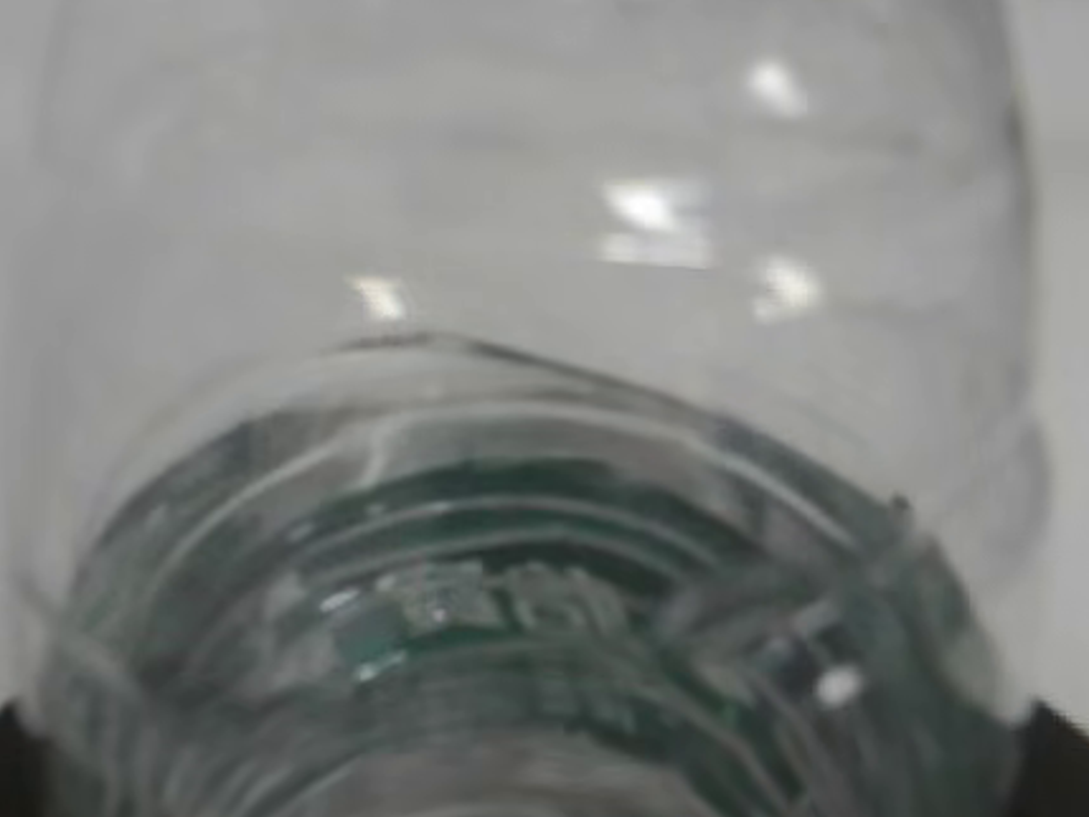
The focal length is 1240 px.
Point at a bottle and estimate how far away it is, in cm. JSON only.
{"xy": [534, 204], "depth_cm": 34.4}
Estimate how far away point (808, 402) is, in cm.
25.9
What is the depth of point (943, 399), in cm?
25.8
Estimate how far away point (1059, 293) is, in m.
0.297
